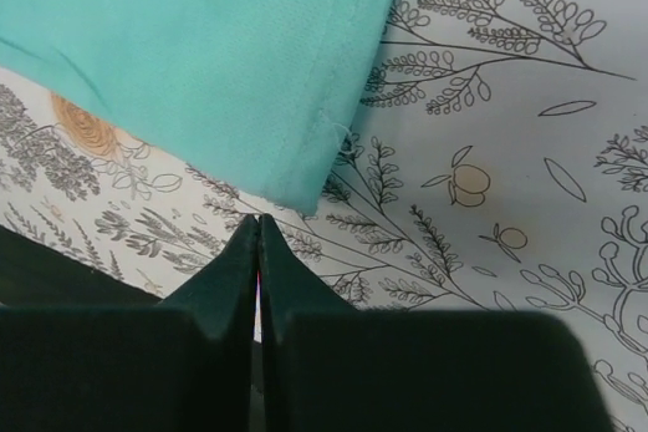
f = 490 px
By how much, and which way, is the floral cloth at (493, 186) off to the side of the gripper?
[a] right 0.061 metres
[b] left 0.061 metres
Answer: a
